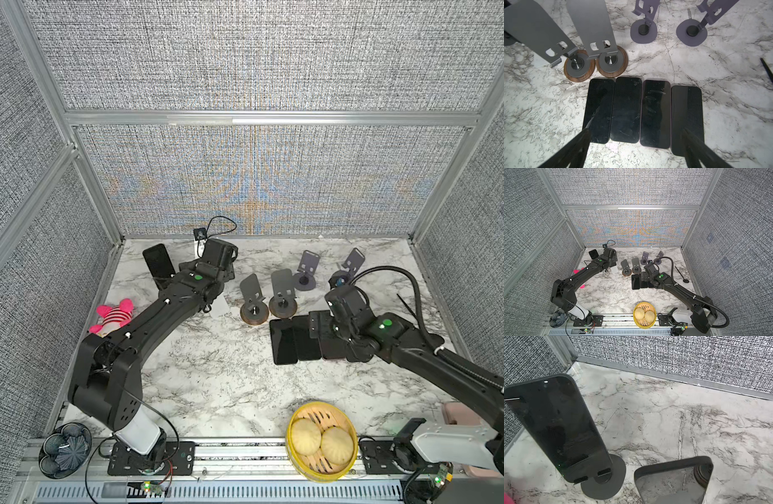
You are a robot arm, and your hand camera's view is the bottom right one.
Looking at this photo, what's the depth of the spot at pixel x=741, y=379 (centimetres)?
roughly 38.2 cm

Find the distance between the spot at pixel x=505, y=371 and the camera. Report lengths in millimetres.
roughly 440 mm

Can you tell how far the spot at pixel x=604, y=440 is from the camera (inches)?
roughly 14.3 in

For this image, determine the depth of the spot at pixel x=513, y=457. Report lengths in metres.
roughly 0.381 m

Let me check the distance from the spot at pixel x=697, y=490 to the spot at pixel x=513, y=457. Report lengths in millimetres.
roughly 383 mm

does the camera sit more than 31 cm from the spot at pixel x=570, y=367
yes

